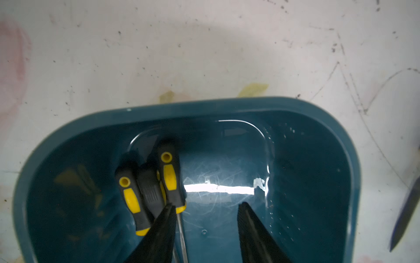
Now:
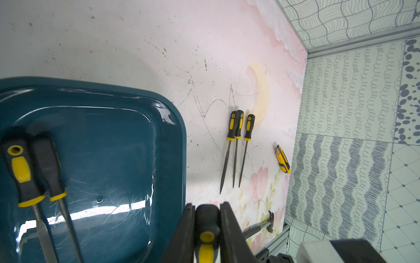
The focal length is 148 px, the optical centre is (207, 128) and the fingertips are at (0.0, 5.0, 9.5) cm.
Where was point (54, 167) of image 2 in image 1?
[159, 201]
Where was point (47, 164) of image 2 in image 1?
[152, 199]
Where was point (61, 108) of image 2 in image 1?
[158, 129]
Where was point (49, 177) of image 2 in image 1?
[155, 212]
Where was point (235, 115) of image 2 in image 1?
out of view
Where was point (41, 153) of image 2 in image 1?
[146, 187]
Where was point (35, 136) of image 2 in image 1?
[143, 162]
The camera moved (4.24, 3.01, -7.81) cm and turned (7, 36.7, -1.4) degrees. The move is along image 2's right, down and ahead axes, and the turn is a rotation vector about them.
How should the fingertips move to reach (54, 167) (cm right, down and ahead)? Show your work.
Same point in image 1: (159, 201)
Lens distortion: small
With the camera's turn undone = (159, 201) rotated by (-7, -36.7, 1.4) degrees = (-25, 285)
Shift in y = 285 - 167 = 118 px
Pixels from centre = 285 - 128 = 157 px
Depth = (focal length * move down - pixels from centre * move ahead) / shift = (148 * 3.01 - 157 * (-7.81)) / 118 = (445.48 - (-1226.17)) / 118 = 1671.65 / 118 = 14.2 cm
Right of the camera = (x - centre x) * depth / focal length = (54 - 207) * 14.2 / 148 = -14.7 cm
Down from the camera = (y - centre y) * depth / focal length = (167 - 128) * 14.2 / 148 = 3.7 cm
From the fingertips = (right, down, depth) - fingertips = (-14.7, 3.7, 14.2) - (0.0, 5.0, 9.5) = (-14.7, -1.3, 4.7) cm
If I closed now, would that point be between the fingertips? no
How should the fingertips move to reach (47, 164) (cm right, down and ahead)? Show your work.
Same point in image 1: (152, 199)
Lens distortion: small
With the camera's turn undone = (152, 199) rotated by (-7, -36.7, 1.4) degrees = (-48, 289)
Shift in y = 289 - 164 = 125 px
Pixels from centre = 289 - 128 = 161 px
Depth = (focal length * move down - pixels from centre * move ahead) / shift = (148 * 3.01 - 161 * (-7.81)) / 125 = (445.48 - (-1257.41)) / 125 = 1702.89 / 125 = 13.6 cm
Right of the camera = (x - centre x) * depth / focal length = (47 - 207) * 13.6 / 148 = -14.7 cm
Down from the camera = (y - centre y) * depth / focal length = (164 - 128) * 13.6 / 148 = 3.3 cm
From the fingertips = (right, down, depth) - fingertips = (-14.7, 3.3, 13.6) - (0.0, 5.0, 9.5) = (-14.7, -1.7, 4.1) cm
If I closed now, would that point be between the fingertips? no
